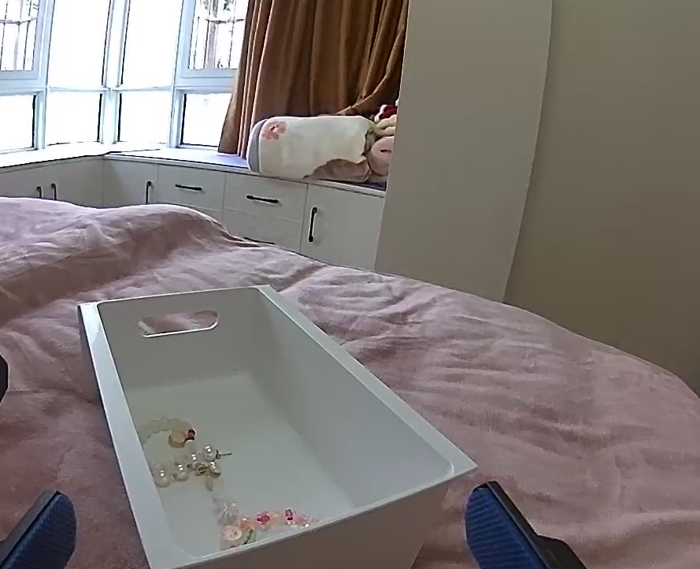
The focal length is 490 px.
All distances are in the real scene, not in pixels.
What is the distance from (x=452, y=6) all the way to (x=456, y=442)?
3.859 feet

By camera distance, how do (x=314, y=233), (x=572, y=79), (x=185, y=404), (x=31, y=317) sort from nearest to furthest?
(x=185, y=404), (x=31, y=317), (x=572, y=79), (x=314, y=233)

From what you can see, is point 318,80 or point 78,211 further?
point 318,80

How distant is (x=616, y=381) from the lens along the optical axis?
604 millimetres

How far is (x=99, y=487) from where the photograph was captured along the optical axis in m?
0.300

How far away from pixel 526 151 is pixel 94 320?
1.151 m

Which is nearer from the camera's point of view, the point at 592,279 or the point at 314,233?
the point at 592,279

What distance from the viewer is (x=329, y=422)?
0.368 metres

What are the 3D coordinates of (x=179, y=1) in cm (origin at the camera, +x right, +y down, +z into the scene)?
(-92.7, -173.4, 241.5)

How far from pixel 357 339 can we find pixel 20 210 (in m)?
0.900

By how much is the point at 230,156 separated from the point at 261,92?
0.350 meters

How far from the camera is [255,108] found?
85.11 inches

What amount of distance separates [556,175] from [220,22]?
7.349ft

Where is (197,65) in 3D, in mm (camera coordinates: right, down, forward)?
(-829, -1301, 2518)

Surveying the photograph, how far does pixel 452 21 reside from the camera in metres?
1.163

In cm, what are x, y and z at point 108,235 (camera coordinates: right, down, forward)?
(-38.8, -9.0, 71.7)

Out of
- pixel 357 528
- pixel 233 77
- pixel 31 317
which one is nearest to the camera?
pixel 357 528

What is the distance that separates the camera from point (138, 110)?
2.710m

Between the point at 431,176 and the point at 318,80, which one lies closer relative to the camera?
the point at 431,176

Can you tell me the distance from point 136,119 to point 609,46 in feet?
8.716

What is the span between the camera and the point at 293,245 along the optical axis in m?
1.861

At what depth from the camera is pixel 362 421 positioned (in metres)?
0.332

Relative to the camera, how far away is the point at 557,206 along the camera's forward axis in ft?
4.045
